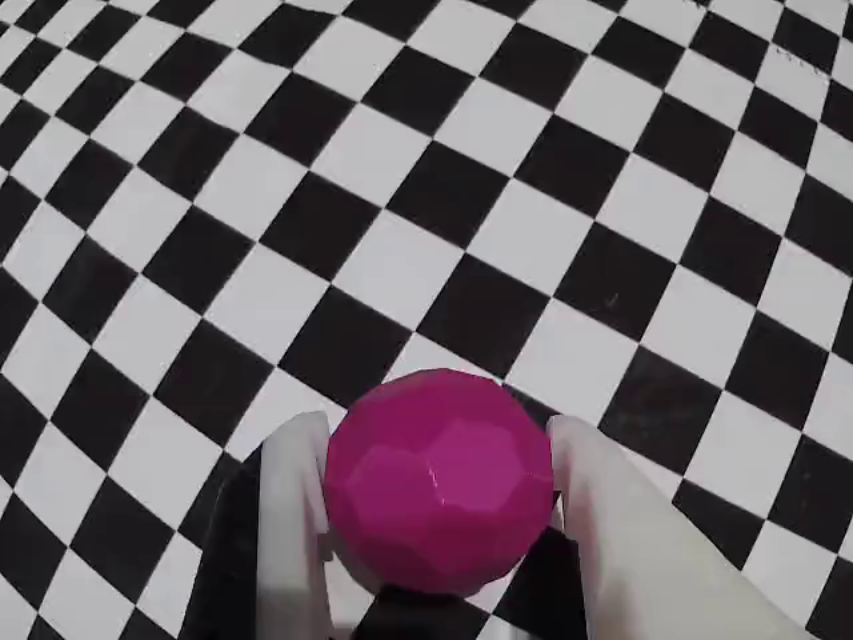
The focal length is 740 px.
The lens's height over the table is 0.136 metres.
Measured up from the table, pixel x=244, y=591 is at 0.051 metres.
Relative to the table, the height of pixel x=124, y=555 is 0.000 metres.
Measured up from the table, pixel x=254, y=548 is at 0.044 metres.
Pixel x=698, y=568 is 0.055 metres above the table.
